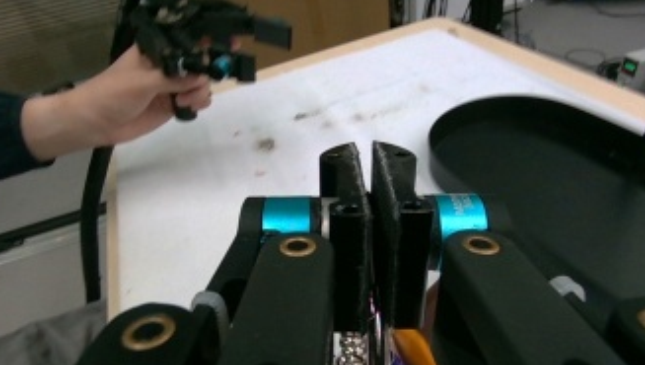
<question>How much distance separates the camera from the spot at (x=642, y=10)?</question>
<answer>220.2cm, roughly.</answer>
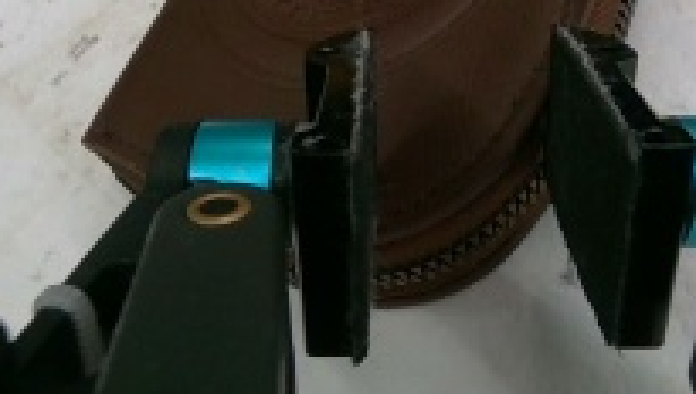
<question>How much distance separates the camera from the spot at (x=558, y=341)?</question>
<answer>11.5cm, roughly.</answer>
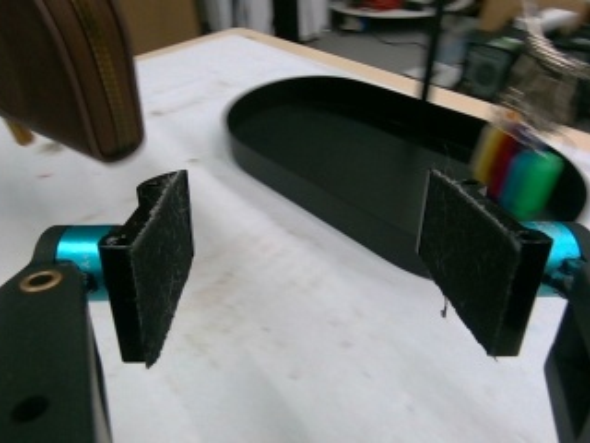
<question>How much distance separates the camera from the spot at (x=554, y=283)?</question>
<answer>8.3cm, roughly.</answer>
